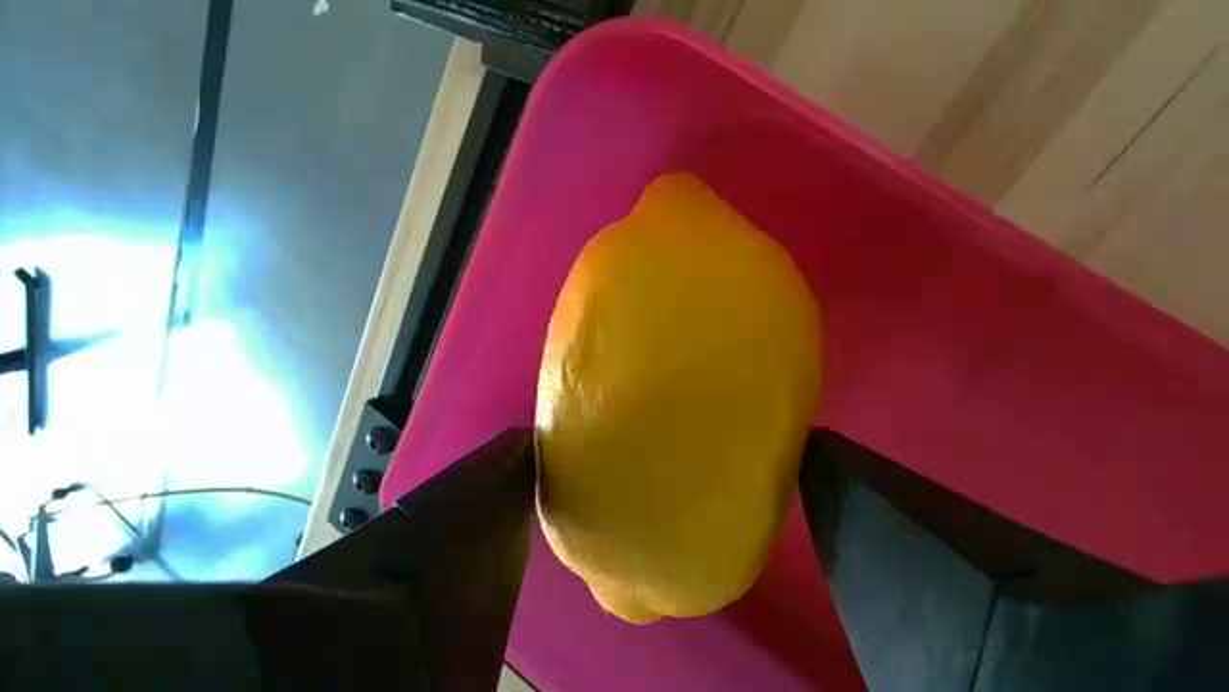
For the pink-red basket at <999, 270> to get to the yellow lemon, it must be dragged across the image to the left.
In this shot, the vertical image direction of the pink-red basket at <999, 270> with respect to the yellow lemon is up.
